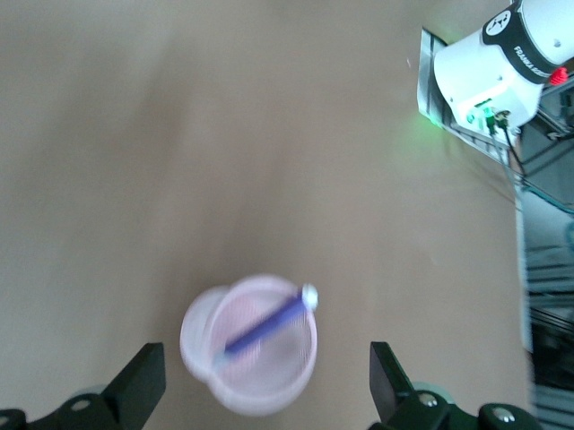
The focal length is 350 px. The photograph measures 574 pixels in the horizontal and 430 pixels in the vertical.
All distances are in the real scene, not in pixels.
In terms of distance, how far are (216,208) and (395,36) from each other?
0.445m

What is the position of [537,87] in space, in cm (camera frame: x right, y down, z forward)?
(36.9, -19.6, 51.3)

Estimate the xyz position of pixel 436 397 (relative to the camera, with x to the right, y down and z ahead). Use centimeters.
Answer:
(4.4, 5.4, 10.4)

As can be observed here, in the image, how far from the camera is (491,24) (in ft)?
1.645

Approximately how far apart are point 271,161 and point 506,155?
49.4 cm

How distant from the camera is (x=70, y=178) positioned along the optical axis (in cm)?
30.1

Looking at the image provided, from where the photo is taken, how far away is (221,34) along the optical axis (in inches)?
16.26

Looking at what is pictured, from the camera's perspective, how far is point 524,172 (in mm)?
670

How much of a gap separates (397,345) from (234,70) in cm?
38.6

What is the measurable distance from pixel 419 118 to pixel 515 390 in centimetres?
43.3

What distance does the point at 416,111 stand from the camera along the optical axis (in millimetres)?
552

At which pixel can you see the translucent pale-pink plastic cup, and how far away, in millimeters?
(261, 377), 257 millimeters

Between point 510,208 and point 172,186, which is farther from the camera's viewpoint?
point 510,208

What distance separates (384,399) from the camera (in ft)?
0.414

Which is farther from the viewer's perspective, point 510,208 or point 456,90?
point 510,208

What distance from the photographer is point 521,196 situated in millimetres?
645

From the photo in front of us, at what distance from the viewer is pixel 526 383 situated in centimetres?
52.2
